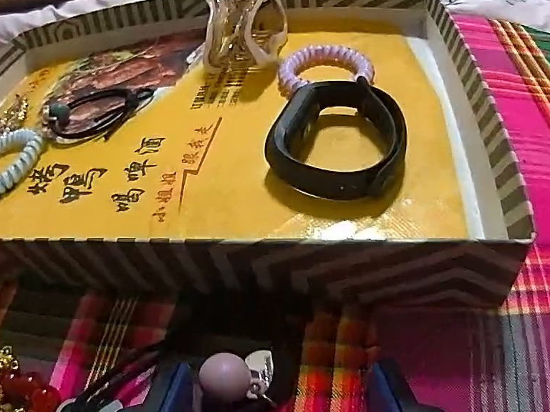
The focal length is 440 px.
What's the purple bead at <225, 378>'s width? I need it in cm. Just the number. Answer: 1.5
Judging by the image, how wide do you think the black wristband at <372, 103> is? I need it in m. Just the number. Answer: 0.055
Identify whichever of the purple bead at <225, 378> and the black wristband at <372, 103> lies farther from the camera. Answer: black wristband
